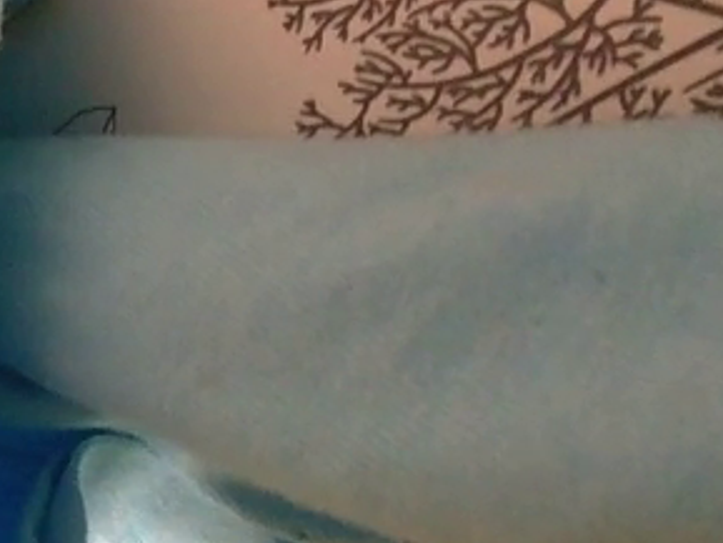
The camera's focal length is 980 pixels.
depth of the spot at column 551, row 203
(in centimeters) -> I'd estimate 8 cm.
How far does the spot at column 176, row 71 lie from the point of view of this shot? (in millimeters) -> Its depth is about 95 mm.
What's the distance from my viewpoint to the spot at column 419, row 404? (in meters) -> Roughly 0.08 m from the viewpoint.
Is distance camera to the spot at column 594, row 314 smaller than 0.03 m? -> no
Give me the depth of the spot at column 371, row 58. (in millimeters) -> Somewhere near 85 mm.
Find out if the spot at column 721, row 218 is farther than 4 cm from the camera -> yes
